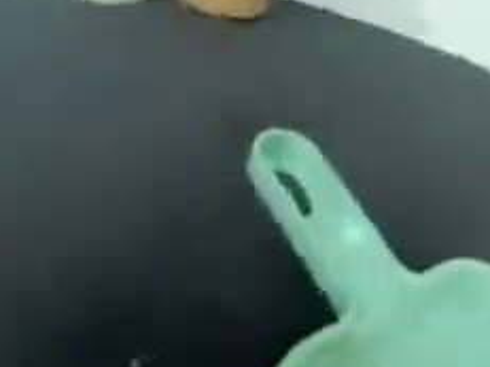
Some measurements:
**Question:** Teleop here, how wide is the green dustpan handle so I can set the jaws, in metres? Roughly is fine. Format: JSON
**Answer:** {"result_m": 0.03}

**Question:** Compute the real length of the green dustpan handle. Measure in metres. Roughly is fine. Format: JSON
**Answer:** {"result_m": 0.08}

